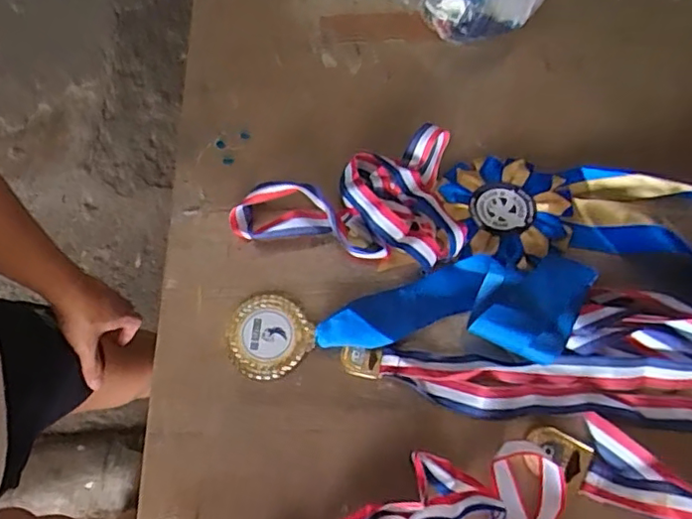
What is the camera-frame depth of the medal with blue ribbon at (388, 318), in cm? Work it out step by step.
Opposite edges: (233, 323), (582, 306)
Real size across the view: about 29.9 cm
Apparent size = sqrt((582 - 233)^2 + (323 - 306)^2) = 349 px
Focal length: about 590 px
Depth = focal length * real size / apparent size = 590 * 29.9 / 349 = 50.5 cm
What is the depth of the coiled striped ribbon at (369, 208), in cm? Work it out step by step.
Opposite edges: (228, 218), (450, 137)
Real size across the view: about 22.9 cm
Apparent size = sqrt((450 - 228)^2 + (218 - 137)^2) = 236 px
Depth = focal length * real size / apparent size = 590 * 22.9 / 236 = 57.2 cm
